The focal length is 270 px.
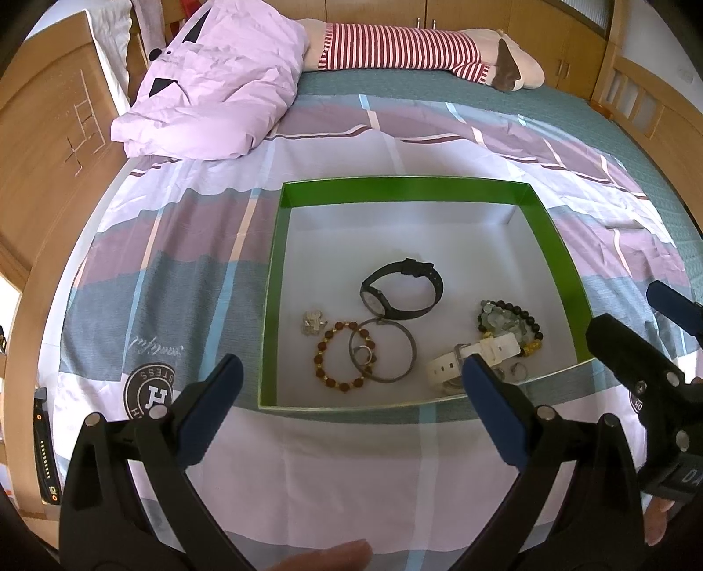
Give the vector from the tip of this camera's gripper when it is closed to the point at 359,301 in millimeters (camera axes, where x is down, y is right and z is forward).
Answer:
(-14, 8, 129)

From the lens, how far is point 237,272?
0.281 meters

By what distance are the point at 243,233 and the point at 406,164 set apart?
249 millimetres

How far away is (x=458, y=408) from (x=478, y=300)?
0.110 metres

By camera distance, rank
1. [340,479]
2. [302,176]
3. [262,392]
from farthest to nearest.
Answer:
[302,176], [340,479], [262,392]

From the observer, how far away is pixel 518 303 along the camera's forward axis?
9.83 inches

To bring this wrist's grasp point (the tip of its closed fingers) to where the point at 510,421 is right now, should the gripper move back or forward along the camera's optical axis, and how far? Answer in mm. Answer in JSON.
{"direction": "back", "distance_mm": 66}

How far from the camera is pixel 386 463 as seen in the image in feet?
0.604

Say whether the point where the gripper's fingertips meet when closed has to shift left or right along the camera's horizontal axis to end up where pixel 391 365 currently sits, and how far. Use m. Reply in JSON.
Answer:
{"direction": "right", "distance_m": 0.036}

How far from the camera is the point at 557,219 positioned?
12.14 inches

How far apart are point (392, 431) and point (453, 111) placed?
59.2cm

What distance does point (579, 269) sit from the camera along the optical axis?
10.48 inches

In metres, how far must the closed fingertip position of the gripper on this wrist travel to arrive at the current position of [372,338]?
0.114

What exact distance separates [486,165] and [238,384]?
43.1 centimetres

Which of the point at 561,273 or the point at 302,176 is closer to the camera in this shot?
the point at 561,273

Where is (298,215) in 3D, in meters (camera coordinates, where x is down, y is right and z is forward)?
(-0.068, -0.056, 0.281)

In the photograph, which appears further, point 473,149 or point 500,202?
point 473,149

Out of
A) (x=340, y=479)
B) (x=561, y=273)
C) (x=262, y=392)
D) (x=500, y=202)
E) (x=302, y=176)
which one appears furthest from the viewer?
(x=302, y=176)

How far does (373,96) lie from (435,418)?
23.38 inches

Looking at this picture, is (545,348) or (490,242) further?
(490,242)

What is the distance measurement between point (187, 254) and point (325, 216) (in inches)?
7.09

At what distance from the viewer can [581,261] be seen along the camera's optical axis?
271 mm

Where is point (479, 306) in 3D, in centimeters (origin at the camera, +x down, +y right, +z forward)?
(2.8, 13.0, 25.1)

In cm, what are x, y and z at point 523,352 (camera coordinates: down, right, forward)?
(7.2, 16.8, 21.8)

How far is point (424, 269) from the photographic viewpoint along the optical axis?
25.7 cm

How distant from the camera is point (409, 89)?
554mm

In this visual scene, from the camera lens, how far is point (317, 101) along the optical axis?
1.639 ft
